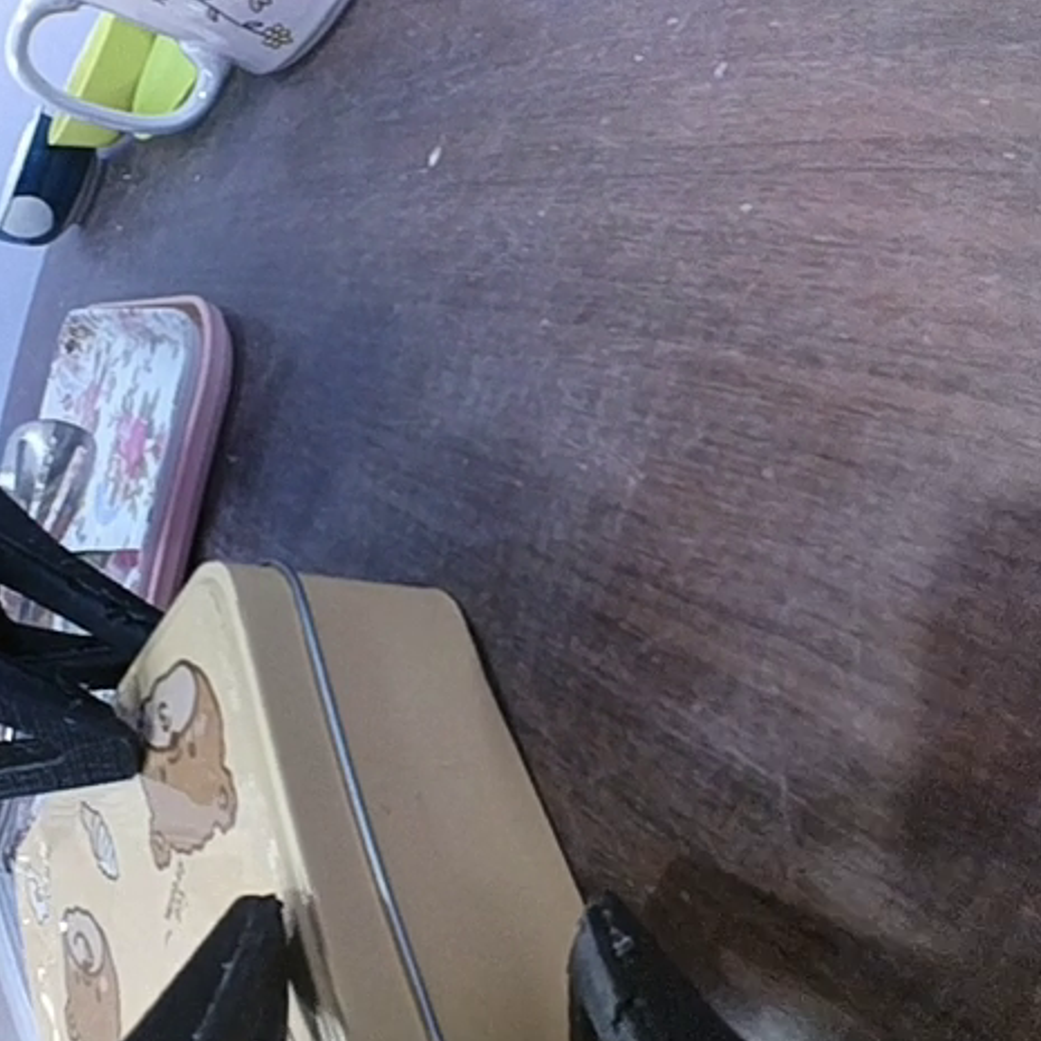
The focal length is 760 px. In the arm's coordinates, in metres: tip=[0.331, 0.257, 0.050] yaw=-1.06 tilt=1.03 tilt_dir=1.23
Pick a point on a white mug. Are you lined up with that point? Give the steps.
White mug: at (251, 30)
Where the gripper would land if it went straight down: (453, 924)
Error right in the picture ~ -0.086 m
Error up in the picture ~ 0.265 m
Picture right, in the arm's axes = (cos(yaw), sin(yaw)) = (cos(-1.06), sin(-1.06)) = (0.489, -0.872)
Picture up, in the arm's axes = (-sin(yaw), cos(yaw)) = (0.872, 0.489)
Move = error right * picture right + error up * picture up = -0.086 * (0.489, -0.872) + 0.265 * (0.872, 0.489) = (0.189, 0.205) m
Goal = tip + move = (0.331, 0.257) + (0.189, 0.205) = (0.520, 0.462) m
Distance to move = sqrt(0.189**2 + 0.205**2) = 0.279 m
Lined up (within 0.02 m)? 0.279 >= 0.02, so no
